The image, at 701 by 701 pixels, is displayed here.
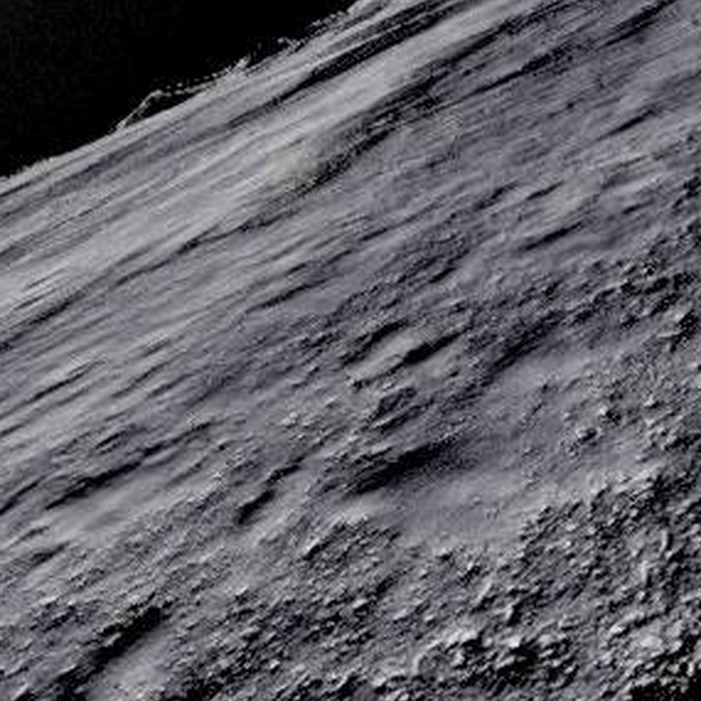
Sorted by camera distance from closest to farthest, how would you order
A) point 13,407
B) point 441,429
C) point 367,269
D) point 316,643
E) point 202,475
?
point 316,643
point 441,429
point 202,475
point 367,269
point 13,407

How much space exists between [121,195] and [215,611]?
3441 centimetres

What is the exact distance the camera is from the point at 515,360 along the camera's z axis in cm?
703

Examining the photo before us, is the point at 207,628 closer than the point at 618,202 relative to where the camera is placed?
Yes

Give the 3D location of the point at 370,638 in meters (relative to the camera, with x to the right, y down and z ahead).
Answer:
(0.14, 1.72, 4.92)

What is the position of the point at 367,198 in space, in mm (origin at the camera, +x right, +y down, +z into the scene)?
(373, -2975, 14990)

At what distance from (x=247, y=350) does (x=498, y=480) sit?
5458 mm

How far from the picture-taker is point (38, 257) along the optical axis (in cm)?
3181

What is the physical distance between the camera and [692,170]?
29.8 ft

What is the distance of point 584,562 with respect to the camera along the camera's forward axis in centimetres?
461

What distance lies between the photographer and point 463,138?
51.7 feet

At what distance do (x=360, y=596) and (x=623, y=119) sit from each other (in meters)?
10.0

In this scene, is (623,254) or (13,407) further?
(13,407)

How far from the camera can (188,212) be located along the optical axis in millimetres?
23097

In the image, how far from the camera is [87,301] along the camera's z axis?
61.0 feet

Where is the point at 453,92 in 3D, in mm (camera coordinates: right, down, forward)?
(2819, -6994, 20539)

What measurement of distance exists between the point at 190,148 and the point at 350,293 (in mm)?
34368

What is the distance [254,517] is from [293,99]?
3769cm

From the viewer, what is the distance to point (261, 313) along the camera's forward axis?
1153 cm

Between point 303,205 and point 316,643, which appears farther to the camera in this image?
point 303,205

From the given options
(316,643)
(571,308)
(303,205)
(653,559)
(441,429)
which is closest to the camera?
(653,559)

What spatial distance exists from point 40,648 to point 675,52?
1425cm

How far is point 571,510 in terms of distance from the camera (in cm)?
503
